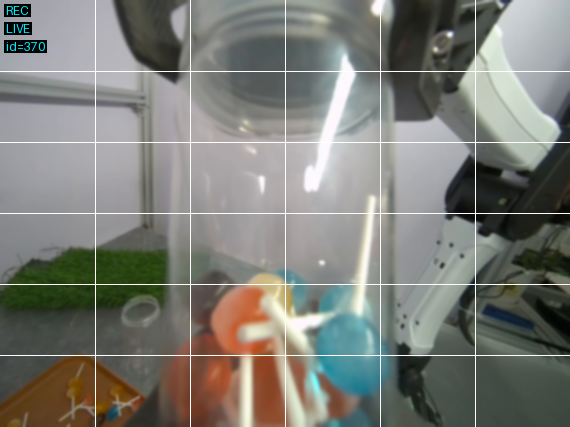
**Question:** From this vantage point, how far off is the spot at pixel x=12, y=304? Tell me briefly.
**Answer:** Approximately 0.417 metres.

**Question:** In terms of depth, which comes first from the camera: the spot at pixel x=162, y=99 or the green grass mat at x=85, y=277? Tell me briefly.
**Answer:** Looks like the green grass mat at x=85, y=277.

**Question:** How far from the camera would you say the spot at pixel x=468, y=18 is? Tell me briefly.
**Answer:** About 0.180 metres from the camera.

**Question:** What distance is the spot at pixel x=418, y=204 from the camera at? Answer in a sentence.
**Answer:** The camera is 0.667 metres from the spot at pixel x=418, y=204.

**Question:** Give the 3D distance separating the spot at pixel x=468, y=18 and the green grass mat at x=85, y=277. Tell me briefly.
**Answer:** approx 0.686 metres

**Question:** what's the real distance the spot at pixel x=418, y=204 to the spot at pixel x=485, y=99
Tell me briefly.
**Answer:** 0.471 metres

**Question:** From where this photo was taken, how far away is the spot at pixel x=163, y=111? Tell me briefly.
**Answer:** About 0.722 metres.

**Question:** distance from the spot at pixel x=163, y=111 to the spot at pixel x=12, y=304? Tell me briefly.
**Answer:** Looks like 0.569 metres.

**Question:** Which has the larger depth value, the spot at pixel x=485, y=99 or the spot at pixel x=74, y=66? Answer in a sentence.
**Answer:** It would be the spot at pixel x=74, y=66.

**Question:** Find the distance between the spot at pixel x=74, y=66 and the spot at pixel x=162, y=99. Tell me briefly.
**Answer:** approx 0.228 metres

